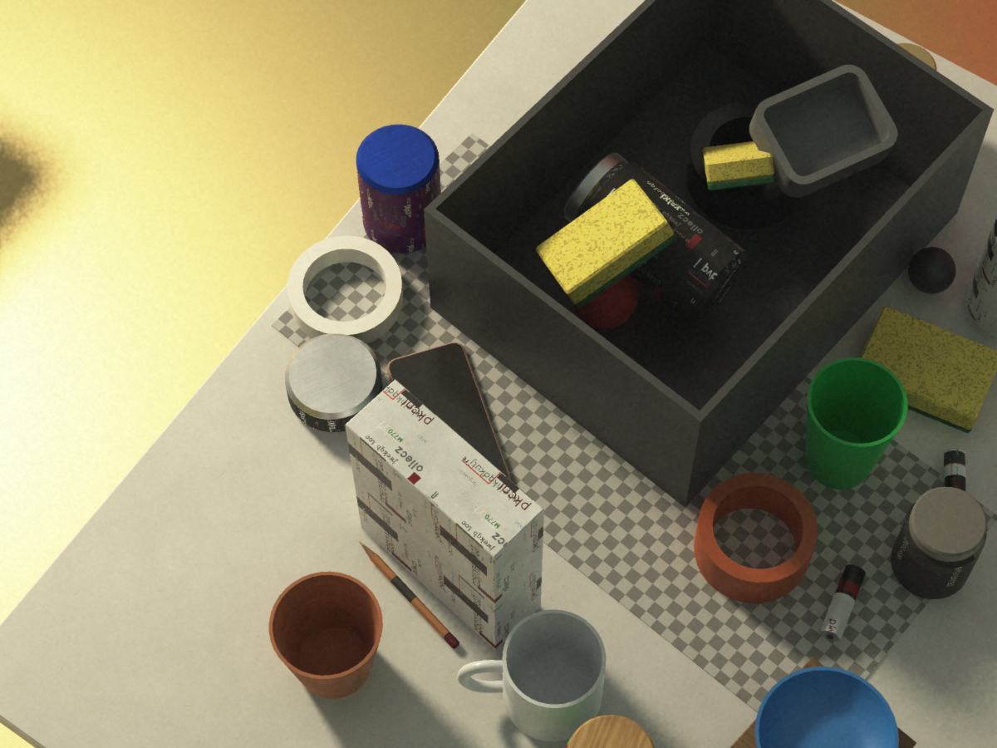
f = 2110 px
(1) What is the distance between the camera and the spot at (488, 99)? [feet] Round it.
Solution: 7
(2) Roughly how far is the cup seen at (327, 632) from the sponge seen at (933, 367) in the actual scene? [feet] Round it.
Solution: 2
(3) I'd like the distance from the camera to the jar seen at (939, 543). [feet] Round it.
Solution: 6
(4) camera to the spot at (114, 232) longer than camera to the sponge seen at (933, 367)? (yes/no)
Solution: Yes.
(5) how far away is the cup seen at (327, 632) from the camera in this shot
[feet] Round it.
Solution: 6
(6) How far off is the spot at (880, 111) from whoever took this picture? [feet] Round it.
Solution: 6
